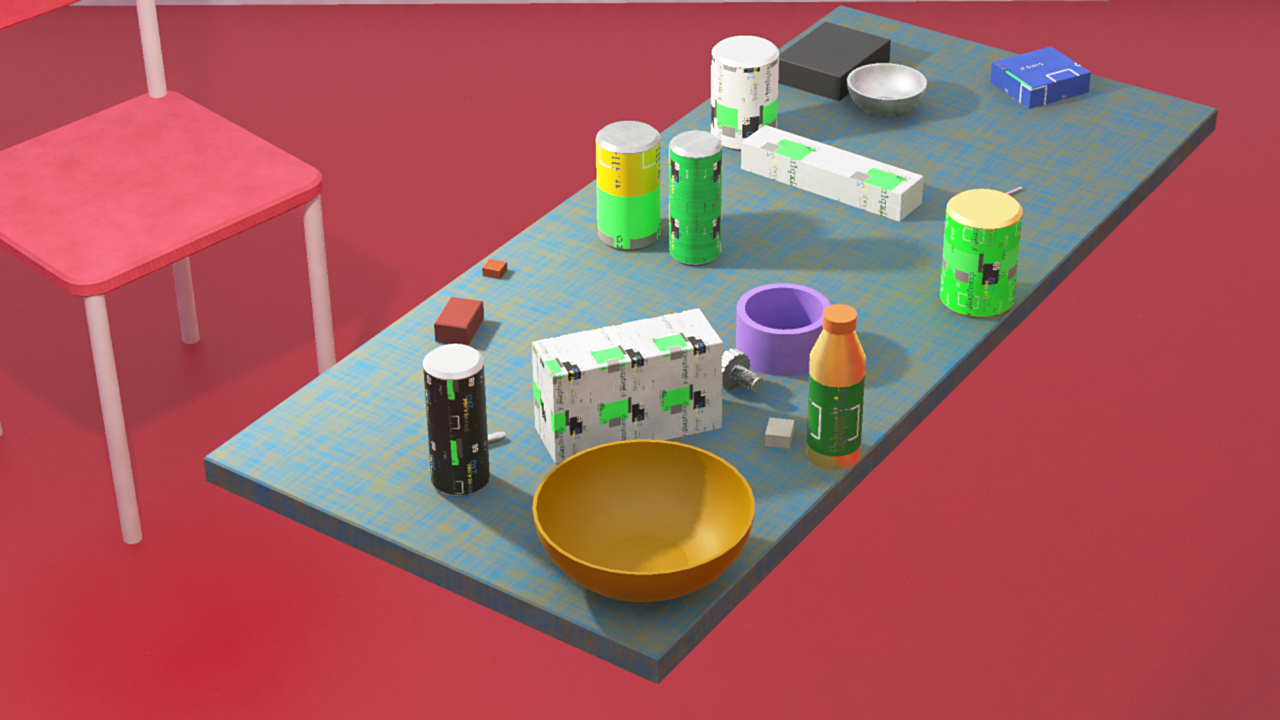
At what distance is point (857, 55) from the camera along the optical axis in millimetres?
2766

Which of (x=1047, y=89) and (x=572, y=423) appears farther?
(x=1047, y=89)

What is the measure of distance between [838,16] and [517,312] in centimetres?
77.1

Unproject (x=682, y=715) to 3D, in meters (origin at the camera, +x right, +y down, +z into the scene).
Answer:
(0.057, 0.478, 3.172)

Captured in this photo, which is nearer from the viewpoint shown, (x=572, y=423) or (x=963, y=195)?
(x=572, y=423)

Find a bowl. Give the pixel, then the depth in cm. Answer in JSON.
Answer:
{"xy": [886, 89], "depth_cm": 274.2}

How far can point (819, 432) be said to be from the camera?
2125 mm

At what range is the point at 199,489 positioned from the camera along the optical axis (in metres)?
3.600

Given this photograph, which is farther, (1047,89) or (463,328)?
(1047,89)

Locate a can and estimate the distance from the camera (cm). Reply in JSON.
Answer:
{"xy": [456, 419], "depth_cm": 206.0}

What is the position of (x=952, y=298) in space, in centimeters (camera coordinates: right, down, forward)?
(31.1, -6.1, 234.9)

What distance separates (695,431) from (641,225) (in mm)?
333

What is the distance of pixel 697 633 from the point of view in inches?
77.82

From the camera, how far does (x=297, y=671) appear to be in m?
3.251

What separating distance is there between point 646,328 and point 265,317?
1.950 meters

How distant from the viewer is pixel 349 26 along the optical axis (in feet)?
16.201

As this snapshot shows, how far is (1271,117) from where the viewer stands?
4574mm

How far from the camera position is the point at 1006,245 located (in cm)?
230.5

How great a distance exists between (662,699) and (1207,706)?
73.4 cm
